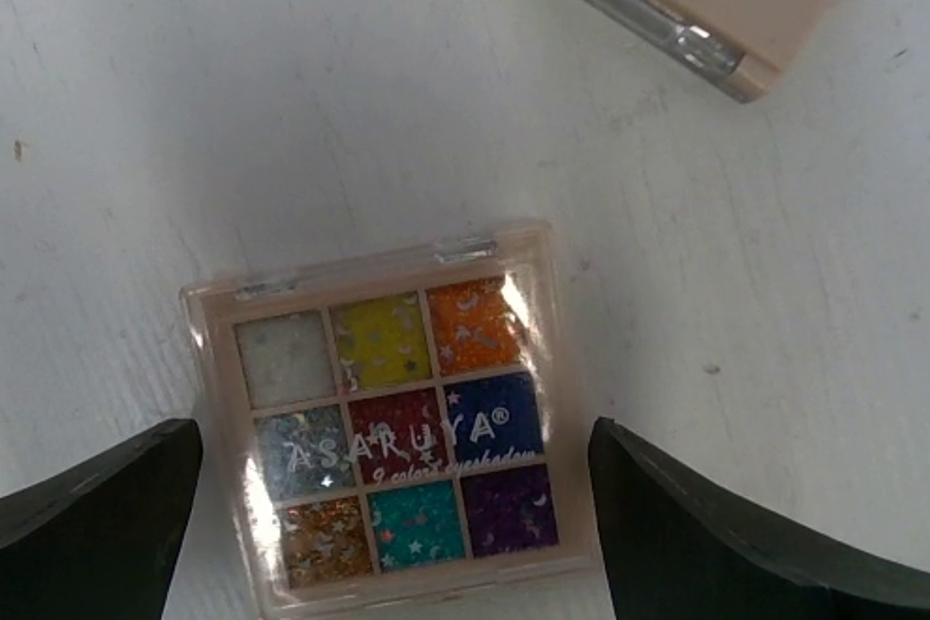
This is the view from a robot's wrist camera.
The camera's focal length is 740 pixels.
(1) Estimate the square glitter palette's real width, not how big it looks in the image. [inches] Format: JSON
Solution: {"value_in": 2.9}
